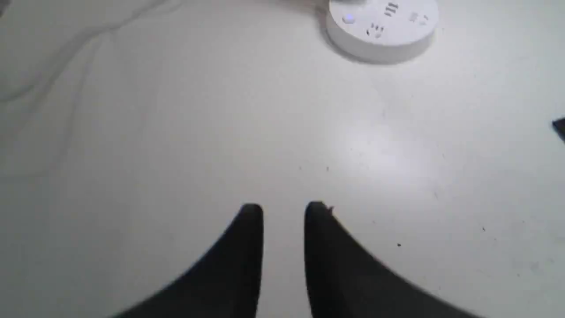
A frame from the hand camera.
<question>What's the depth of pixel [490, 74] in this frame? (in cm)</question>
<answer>Approximately 49.9 centimetres</answer>
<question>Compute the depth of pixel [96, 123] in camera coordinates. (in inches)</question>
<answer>Approximately 18.2 inches</answer>
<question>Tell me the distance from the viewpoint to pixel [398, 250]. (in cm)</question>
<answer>Approximately 37.6 centimetres</answer>
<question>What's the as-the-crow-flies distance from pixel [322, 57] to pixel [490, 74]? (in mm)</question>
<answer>Approximately 208 millimetres</answer>
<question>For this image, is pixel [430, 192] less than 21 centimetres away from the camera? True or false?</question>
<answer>False</answer>
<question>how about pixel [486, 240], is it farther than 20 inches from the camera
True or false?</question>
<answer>False</answer>
